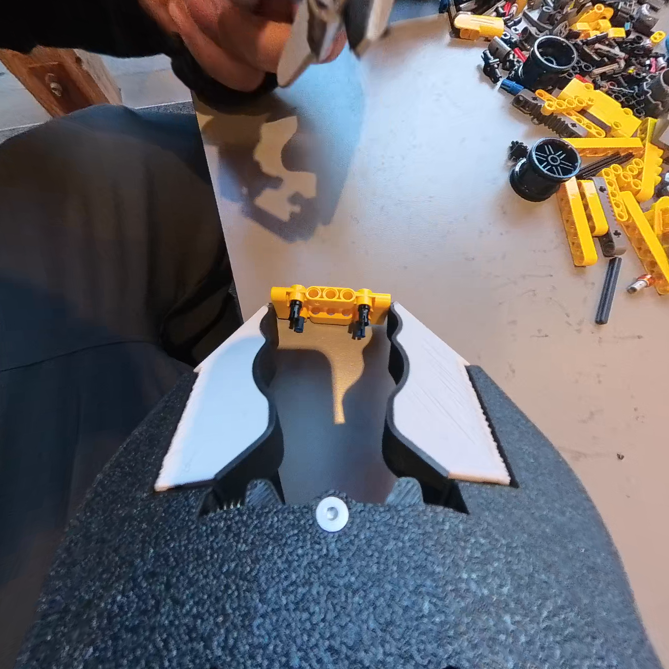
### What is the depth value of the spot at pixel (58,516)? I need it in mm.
~188 millimetres.

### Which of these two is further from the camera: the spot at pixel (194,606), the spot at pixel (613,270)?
The spot at pixel (613,270).

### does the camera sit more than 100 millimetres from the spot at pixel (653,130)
Yes.

